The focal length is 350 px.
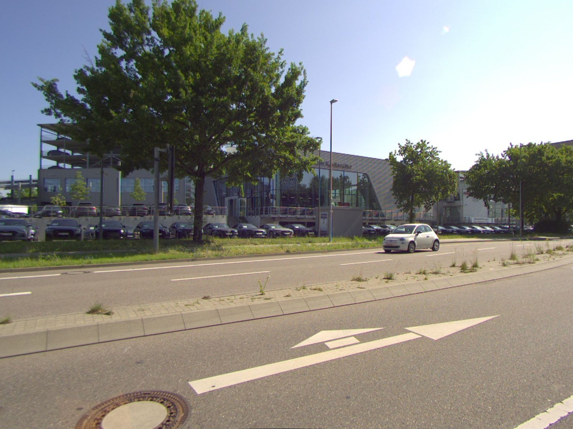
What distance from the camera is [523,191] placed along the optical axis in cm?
4080

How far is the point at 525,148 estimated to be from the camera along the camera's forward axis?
4331 cm

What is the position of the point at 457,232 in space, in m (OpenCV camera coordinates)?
(18.30, 1.83, 37.73)

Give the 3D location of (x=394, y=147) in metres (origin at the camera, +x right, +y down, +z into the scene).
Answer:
(10.64, -6.35, 35.02)

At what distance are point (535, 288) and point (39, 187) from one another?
306ft

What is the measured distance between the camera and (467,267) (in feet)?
29.9

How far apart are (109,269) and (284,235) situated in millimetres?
16600

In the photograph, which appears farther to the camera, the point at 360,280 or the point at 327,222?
the point at 327,222

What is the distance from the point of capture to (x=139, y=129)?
15570mm

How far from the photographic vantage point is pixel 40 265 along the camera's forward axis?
11700mm

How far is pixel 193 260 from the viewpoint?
45.2 ft

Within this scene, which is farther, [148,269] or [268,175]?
[268,175]

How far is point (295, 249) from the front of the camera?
60.5 feet

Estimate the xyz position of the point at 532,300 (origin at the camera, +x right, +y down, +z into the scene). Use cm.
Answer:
(450, 152, 647)

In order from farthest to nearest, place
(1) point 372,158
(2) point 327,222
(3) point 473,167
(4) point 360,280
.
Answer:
(1) point 372,158 → (3) point 473,167 → (2) point 327,222 → (4) point 360,280

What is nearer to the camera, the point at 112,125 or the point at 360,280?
the point at 360,280

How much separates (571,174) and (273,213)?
3443cm

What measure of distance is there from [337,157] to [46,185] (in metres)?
66.4

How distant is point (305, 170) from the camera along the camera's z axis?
73.0ft

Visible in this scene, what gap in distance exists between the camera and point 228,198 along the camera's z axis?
60216mm

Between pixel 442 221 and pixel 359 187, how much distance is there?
18333 mm

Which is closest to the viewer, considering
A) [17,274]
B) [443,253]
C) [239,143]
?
[17,274]

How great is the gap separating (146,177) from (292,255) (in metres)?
69.4
